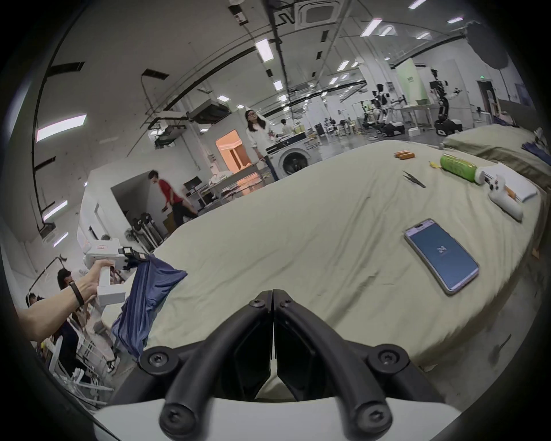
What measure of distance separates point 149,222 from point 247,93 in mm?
7992

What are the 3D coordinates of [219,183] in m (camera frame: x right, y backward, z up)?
(-0.829, -2.283, 0.555)

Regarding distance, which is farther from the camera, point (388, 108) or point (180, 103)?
point (180, 103)

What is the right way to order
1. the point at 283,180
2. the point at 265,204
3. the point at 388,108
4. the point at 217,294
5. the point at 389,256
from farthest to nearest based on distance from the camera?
the point at 388,108
the point at 283,180
the point at 265,204
the point at 217,294
the point at 389,256

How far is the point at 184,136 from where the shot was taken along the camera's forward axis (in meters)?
5.871

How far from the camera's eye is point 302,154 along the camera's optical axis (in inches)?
82.24

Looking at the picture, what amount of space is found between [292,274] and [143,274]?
1.603ft

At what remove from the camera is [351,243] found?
0.307m

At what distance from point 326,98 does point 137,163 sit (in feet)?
28.802

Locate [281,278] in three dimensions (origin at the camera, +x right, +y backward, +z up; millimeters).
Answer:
(11, -320, -119)

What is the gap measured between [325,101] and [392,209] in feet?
29.595

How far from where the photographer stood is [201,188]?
6151mm

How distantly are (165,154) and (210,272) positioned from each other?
690.9 centimetres

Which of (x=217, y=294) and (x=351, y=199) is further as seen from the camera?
(x=351, y=199)

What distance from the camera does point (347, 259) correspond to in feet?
0.916

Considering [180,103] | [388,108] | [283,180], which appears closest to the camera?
[283,180]

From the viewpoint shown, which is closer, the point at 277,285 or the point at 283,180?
the point at 277,285

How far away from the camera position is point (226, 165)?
704.8 cm

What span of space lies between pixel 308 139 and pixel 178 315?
2.215 metres

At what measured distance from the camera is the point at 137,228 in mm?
3038

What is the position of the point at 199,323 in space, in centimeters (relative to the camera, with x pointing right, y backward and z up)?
(-17.0, -29.1, -22.8)

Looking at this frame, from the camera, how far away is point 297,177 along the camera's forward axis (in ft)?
3.268

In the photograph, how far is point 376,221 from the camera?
1.053 feet
